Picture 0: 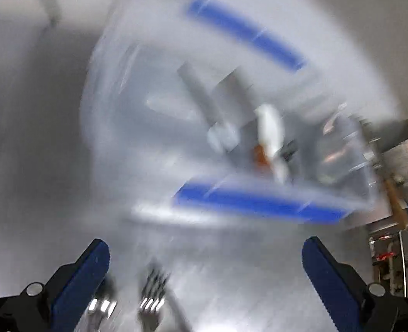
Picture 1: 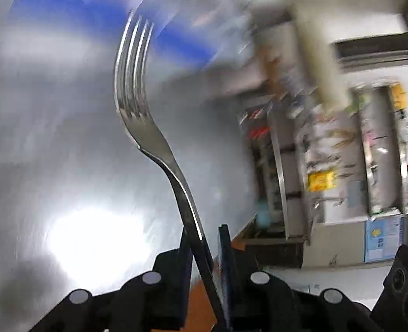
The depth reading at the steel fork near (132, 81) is 11.1cm.
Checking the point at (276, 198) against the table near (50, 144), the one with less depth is the table near (50, 144).
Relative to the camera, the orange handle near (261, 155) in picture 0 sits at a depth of 37.5cm.
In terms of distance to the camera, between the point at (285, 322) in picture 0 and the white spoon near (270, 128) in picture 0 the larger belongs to the white spoon near (270, 128) in picture 0.
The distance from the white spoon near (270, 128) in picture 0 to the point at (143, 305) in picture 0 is 33.9cm.
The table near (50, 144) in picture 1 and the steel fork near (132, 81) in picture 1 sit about 15.5cm from each other.
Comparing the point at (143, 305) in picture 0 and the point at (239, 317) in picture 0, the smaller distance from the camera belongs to the point at (143, 305) in picture 0.
